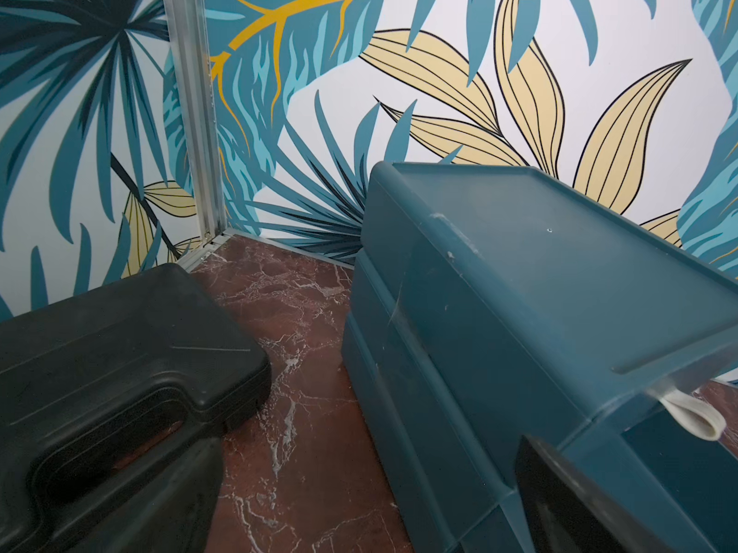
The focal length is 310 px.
**the depth at the point at (273, 32)? Use m. Just the number.**
0.400

**I want the one farther from the camera, the point at (705, 216) or the flat black case @ (69, 382).**
point at (705, 216)

**Which is nearer in depth, the point at (201, 75) or the point at (430, 324)?**
point at (430, 324)

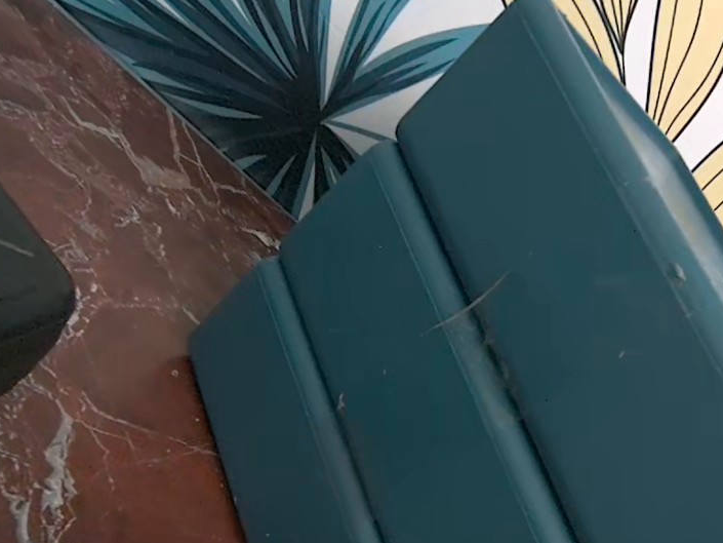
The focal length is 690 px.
**the depth at the point at (45, 490)? Use m. Just the number.**
0.267

**I want the one farther from the camera, the point at (263, 16) or the point at (575, 249).**
point at (263, 16)

**Which is nearer in depth, the point at (327, 374) or the point at (550, 94)?**
point at (550, 94)

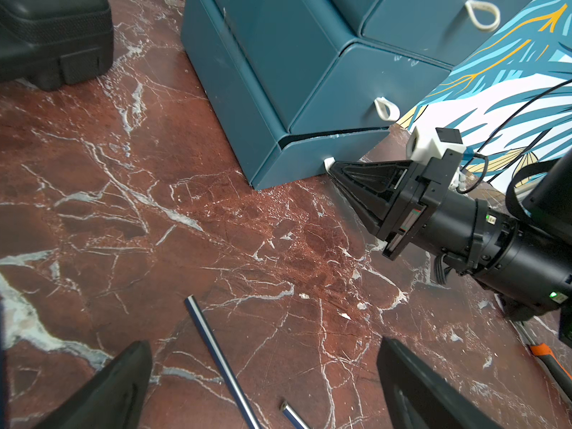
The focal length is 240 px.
**the depth at the point at (270, 47)? Use m. Just the number.**
0.182

**I want the one farther from the camera, the point at (491, 148) or the bottom drawer @ (330, 151).**
point at (491, 148)

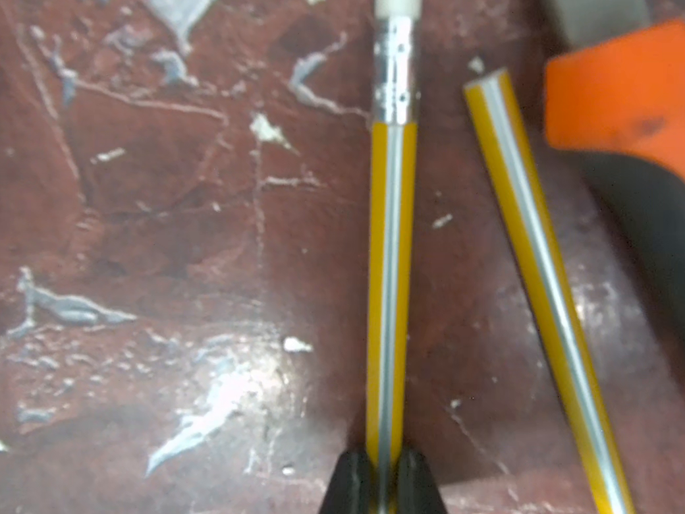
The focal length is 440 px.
**the depth at the yellow pencil @ (393, 240)? Use m. Just the number.**
0.078

**I want the one farther from the camera, the point at (150, 480) or the point at (503, 294).**
point at (150, 480)

